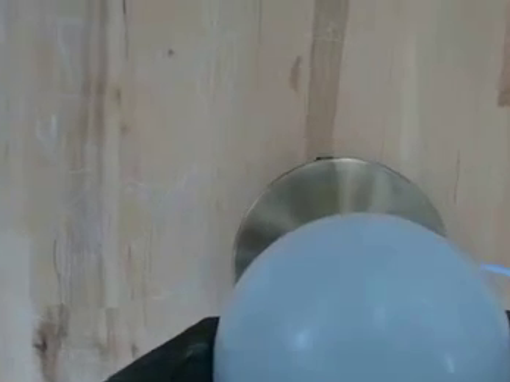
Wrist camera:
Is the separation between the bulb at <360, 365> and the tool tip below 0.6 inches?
No
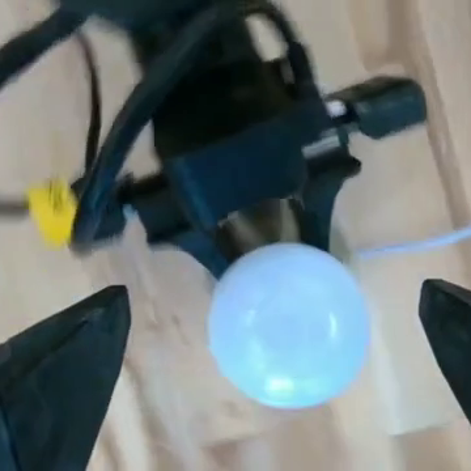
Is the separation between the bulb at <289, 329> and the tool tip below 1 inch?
No
